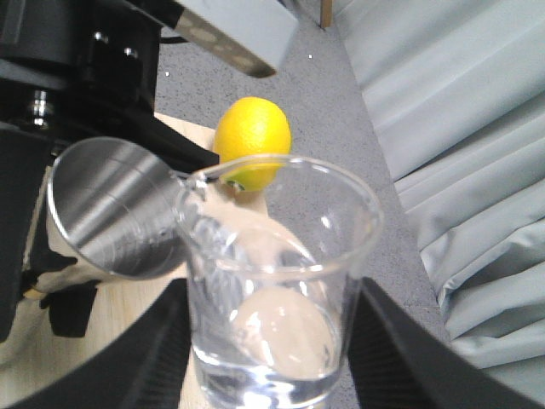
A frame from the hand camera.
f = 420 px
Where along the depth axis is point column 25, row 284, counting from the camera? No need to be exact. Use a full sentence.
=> Point column 25, row 284 lies at roughly 5 inches from the camera.
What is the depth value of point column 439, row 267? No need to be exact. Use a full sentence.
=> Along the camera's viewing axis, point column 439, row 267 is 24 inches out.
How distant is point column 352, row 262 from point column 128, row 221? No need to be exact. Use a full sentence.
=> As the crow flies, point column 128, row 221 to point column 352, row 262 is 3 inches.
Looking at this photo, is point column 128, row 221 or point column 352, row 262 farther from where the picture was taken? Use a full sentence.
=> Of point column 128, row 221 and point column 352, row 262, the camera is farther from point column 128, row 221.
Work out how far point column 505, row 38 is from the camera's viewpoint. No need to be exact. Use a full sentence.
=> Point column 505, row 38 has a depth from the camera of 24 inches.
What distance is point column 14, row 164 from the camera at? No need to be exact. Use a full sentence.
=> Point column 14, row 164 lies at roughly 5 inches from the camera.
